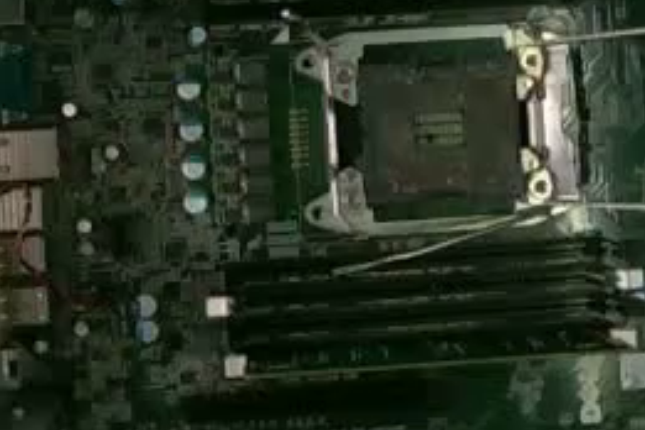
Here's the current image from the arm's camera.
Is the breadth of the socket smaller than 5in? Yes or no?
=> Yes.
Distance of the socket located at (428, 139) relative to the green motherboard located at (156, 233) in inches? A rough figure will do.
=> 4in.
